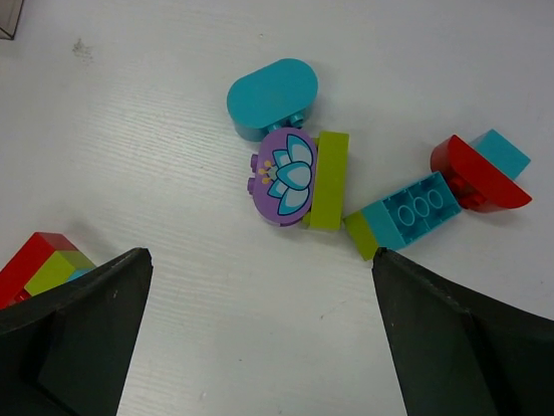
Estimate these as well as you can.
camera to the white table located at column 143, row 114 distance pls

0.291 meters.

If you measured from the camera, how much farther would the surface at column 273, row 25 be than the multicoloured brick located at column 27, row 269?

0.052 meters.

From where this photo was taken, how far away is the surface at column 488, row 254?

0.278 meters.

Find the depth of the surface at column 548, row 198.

0.283 meters.

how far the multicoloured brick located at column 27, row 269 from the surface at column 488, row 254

0.309 meters.

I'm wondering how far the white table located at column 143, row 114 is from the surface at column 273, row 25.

0.120 meters.

